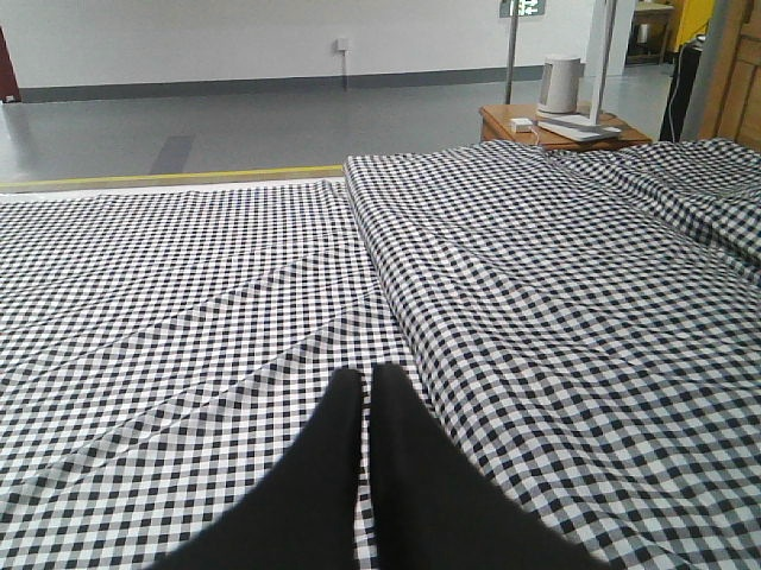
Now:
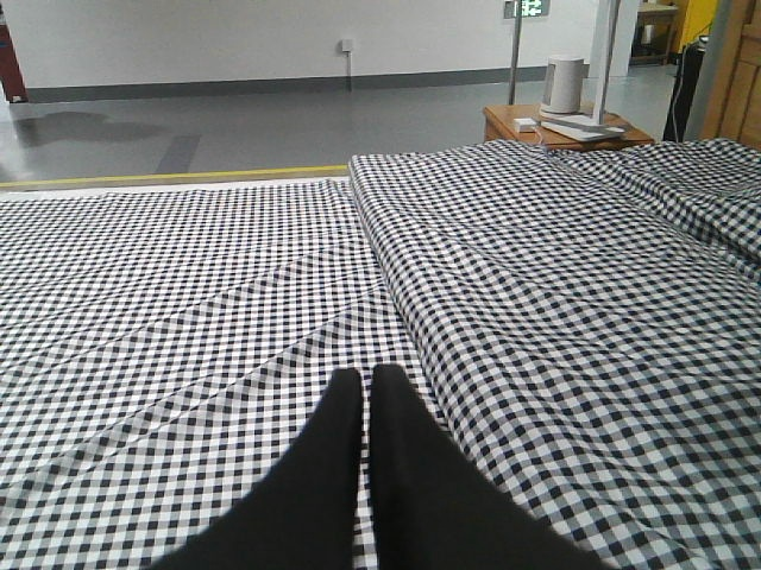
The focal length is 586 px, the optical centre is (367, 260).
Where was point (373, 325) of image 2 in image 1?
[369, 330]
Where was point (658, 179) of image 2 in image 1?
[656, 180]
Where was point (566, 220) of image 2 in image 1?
[564, 222]
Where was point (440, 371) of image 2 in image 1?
[437, 377]
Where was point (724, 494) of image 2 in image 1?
[728, 506]
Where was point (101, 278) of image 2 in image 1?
[92, 282]
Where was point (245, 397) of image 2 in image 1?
[238, 405]
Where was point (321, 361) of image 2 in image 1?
[316, 367]
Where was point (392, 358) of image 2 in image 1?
[388, 363]
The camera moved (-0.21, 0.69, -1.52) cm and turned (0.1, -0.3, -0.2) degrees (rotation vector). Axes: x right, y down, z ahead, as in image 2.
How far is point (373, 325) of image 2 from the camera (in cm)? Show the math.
Match in image 1: (369, 330)
Lens distortion: small
With the camera's turn undone = (369, 330) rotated by (-0.1, 0.3, 0.2) degrees = (372, 331)
Parallax in y = 331 - 325 = 6 px, too small to triangulate
Depth by eye: about 91.9 cm
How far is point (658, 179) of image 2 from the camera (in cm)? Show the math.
Match in image 1: (656, 180)
Lens distortion: small
With the camera's turn undone = (656, 180) rotated by (-0.1, 0.3, 0.2) degrees = (660, 182)
Parallax in y = 182 - 179 = 3 px, too small to triangulate
Depth by eye: about 126.0 cm
